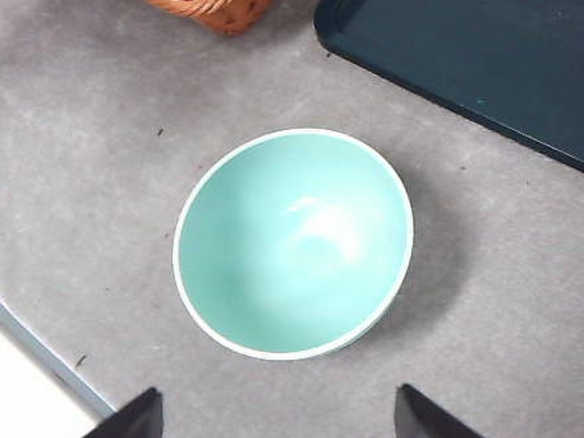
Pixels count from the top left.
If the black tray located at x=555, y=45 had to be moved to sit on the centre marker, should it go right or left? Left
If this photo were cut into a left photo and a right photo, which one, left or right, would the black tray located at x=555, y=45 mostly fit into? Right
